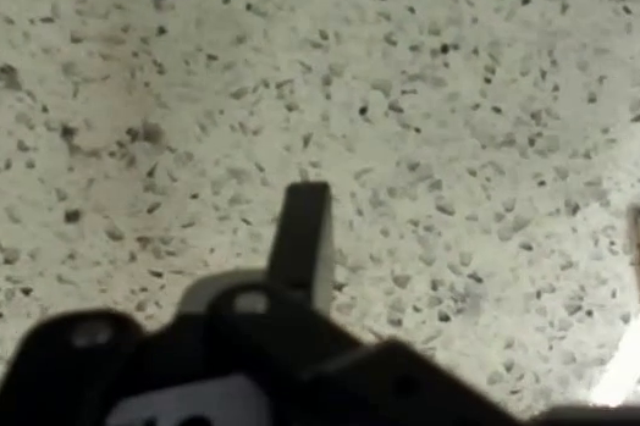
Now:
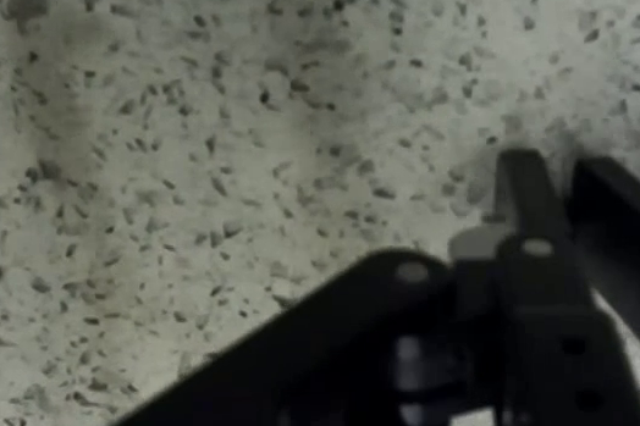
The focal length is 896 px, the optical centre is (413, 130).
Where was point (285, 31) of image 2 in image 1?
[395, 60]
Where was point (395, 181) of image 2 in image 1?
[456, 201]
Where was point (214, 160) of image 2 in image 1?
[306, 154]
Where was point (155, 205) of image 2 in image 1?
[242, 183]
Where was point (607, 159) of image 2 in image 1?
moved
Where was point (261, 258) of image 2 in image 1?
hidden
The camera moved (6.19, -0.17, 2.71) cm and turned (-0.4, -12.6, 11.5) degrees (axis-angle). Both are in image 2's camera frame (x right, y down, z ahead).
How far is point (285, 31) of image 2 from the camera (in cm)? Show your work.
Match in image 1: (395, 60)
Lens distortion: small
Corrected for the turn = (395, 60) rotated by (0.4, 12.6, -11.5) degrees = (578, 37)
Parallax in x = 578 - 285 = 293 px
Pixels from centre = 578 - 413 = 165 px
Depth = (focal length * move right - pixels from centre * move ahead) / parallax = (896 * 6.19 - 165 * 2.71) / 293 = (5546.24 - 447.15) / 293 = 5099.09 / 293 = 17.4 cm
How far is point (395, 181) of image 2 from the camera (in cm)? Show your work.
Match in image 1: (456, 201)
Lens distortion: small
Corrected for the turn = (456, 201) rotated by (0.4, 12.6, -11.5) degrees = (671, 167)
Parallax in x = 671 - 395 = 276 px
Pixels from centre = 671 - 413 = 258 px
Depth = (focal length * move right - pixels from centre * move ahead) / parallax = (896 * 6.19 - 258 * 2.71) / 276 = (5546.24 - 699.18) / 276 = 4847.06 / 276 = 17.6 cm
